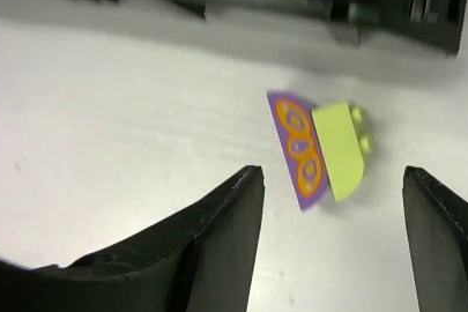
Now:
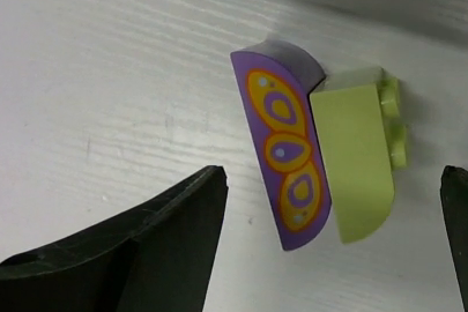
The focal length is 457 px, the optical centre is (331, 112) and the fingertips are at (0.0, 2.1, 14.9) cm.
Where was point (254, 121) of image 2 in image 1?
[280, 129]
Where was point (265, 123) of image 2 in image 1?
[286, 129]
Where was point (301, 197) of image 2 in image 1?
[310, 173]
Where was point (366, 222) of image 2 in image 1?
[348, 186]
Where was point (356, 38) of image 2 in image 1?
[335, 87]
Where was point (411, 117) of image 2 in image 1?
[369, 128]
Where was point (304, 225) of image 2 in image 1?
[312, 192]
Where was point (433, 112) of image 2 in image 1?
[383, 126]
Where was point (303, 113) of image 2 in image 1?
[308, 123]
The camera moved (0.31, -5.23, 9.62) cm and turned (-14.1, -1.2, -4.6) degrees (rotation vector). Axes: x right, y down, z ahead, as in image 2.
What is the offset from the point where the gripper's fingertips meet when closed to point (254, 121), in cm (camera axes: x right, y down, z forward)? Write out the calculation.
Same point in image 1: (280, 129)
Lens distortion: small
Without the rotation = (280, 129) rotated by (14.1, 1.2, 4.6) degrees = (292, 11)
Disparity in y = 11 - 121 = -110 px
Pixels from centre = 11 - 112 = -101 px
Depth = (focal length * move down - pixels from centre * move ahead) / disparity = (457 * (-5.23) - (-101) * 9.62) / (-110) = (-2390.11 - (-971.62)) / (-110) = -1418.49 / (-110) = 12.9 cm
Right of the camera = (x - centre x) * depth / focal length = (254 - 331) * 12.9 / 457 = -2.2 cm
Down from the camera = (y - centre y) * depth / focal length = (121 - 112) * 12.9 / 457 = 0.3 cm
Offset = (right, down, depth) - fingertips = (-2.2, 0.3, 12.9) - (0.0, 2.1, 14.9) = (-2.2, -1.8, -2.0) cm
Between the fingers? no
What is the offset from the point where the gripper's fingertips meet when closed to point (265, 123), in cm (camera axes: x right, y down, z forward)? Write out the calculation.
Same point in image 1: (286, 129)
Lens distortion: small
Without the rotation = (286, 129) rotated by (14.1, 1.2, 4.6) degrees = (298, 12)
Disparity in y = 12 - 123 = -111 px
Pixels from centre = 12 - 112 = -100 px
Depth = (focal length * move down - pixels from centre * move ahead) / disparity = (457 * (-5.23) - (-100) * 9.62) / (-111) = (-2390.11 - (-962)) / (-111) = -1428.11 / (-111) = 12.9 cm
Right of the camera = (x - centre x) * depth / focal length = (265 - 331) * 12.9 / 457 = -1.9 cm
Down from the camera = (y - centre y) * depth / focal length = (123 - 112) * 12.9 / 457 = 0.3 cm
Offset = (right, down, depth) - fingertips = (-1.9, 0.3, 12.9) - (0.0, 2.1, 14.9) = (-1.9, -1.8, -2.0) cm
Between the fingers? no
